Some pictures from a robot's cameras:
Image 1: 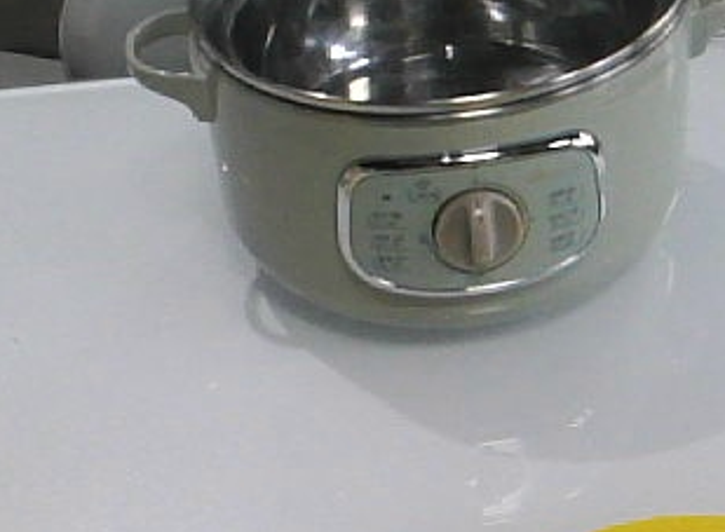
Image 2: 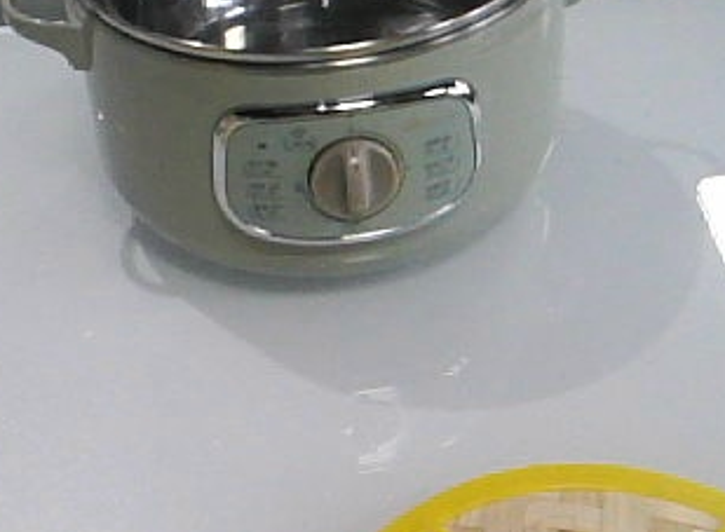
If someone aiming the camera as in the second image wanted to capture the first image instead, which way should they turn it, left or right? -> left
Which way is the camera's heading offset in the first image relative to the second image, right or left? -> left
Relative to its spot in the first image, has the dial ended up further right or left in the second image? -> left
